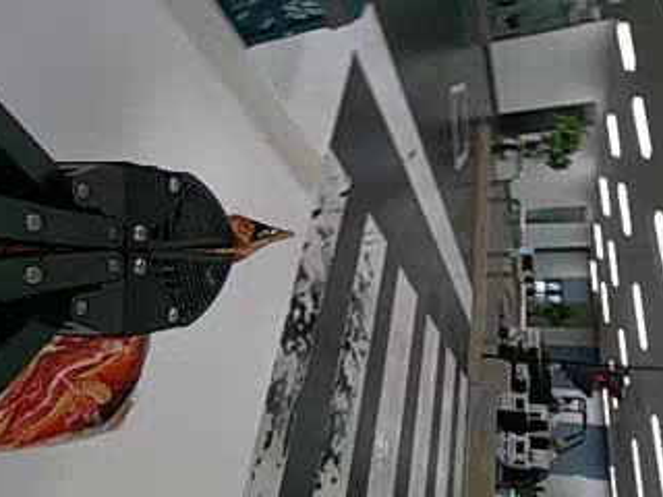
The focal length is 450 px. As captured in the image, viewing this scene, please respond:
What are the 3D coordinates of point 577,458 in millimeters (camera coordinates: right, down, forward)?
(6962, 5986, 12165)

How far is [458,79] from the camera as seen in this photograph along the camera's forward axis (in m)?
6.328

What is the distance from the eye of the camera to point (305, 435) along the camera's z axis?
2.142 m

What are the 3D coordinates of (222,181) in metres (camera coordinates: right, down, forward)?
(-0.125, -0.078, 0.534)

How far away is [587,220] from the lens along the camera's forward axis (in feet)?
44.425

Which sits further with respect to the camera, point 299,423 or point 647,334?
point 647,334

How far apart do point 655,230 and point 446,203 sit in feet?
11.807

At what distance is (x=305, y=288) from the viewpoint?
7.242 ft

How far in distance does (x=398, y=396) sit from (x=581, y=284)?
42.757 ft

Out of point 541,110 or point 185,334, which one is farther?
point 541,110

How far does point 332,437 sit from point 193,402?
2.096 metres

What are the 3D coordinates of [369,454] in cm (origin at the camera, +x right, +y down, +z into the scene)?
(24.7, 131.4, 285.0)

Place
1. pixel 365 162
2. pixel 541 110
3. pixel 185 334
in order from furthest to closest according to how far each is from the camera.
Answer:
pixel 541 110, pixel 365 162, pixel 185 334

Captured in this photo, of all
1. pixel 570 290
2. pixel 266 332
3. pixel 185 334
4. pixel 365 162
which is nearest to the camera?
pixel 185 334

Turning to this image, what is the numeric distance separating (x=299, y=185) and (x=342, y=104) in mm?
2129

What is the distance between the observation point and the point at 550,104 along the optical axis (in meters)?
10.392

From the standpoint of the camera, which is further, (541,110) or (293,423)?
(541,110)

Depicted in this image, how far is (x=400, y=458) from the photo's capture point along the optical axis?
3.381 metres

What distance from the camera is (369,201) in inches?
118.75

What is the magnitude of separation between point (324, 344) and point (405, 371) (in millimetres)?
1459

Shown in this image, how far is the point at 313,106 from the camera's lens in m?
0.761

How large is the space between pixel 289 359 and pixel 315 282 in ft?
1.398

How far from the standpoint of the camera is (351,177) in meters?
2.743
